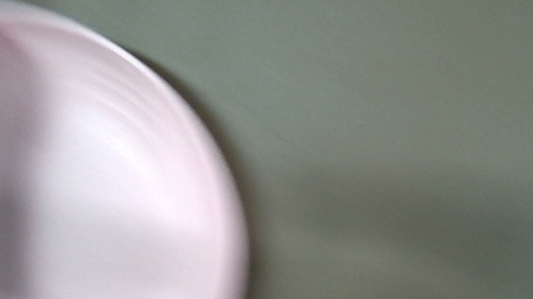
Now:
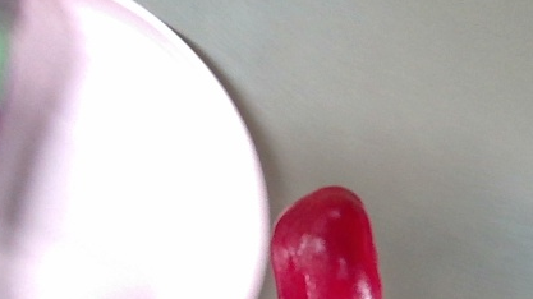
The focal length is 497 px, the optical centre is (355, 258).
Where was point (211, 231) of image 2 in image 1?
[190, 229]
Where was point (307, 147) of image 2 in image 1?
[267, 131]
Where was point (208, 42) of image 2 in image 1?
[156, 52]
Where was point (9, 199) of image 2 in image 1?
[7, 235]
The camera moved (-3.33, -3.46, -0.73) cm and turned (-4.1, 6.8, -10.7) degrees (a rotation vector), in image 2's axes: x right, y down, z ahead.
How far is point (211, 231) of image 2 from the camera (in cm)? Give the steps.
Match in image 1: (190, 229)
Lens distortion: small
With the camera's turn undone = (190, 229) rotated by (4.1, -6.8, 10.7) degrees = (132, 153)
Parallax in x = 132 - 211 = -79 px
Pixels from centre = 132 - 355 = -223 px
Depth = (focal length * move right - pixels from centre * move ahead) / parallax = (497 * (-3.33) - (-223) * (-0.73)) / (-79) = (-1655.01 - 162.79) / (-79) = -1817.8 / (-79) = 23.0 cm
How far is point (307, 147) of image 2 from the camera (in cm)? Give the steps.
Match in image 1: (267, 131)
Lens distortion: small
With the camera's turn undone = (267, 131) rotated by (4.1, -6.8, 10.7) degrees = (232, 68)
Parallax in y = 68 - 147 = -79 px
Pixels from centre = 68 - 258 = -190 px
Depth = (focal length * move down - pixels from centre * move ahead) / parallax = (497 * (-3.46) - (-190) * (-0.73)) / (-79) = (-1719.62 - 138.7) / (-79) = -1858.32 / (-79) = 23.5 cm
